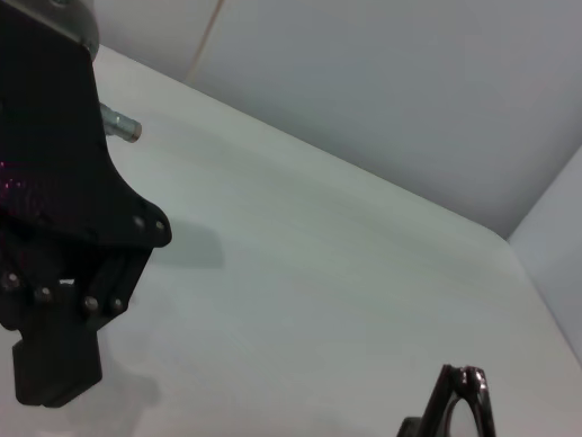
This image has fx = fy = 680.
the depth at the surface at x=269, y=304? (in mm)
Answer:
454 mm.
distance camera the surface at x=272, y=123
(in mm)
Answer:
750 mm.
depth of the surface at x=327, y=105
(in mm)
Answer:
741 mm.
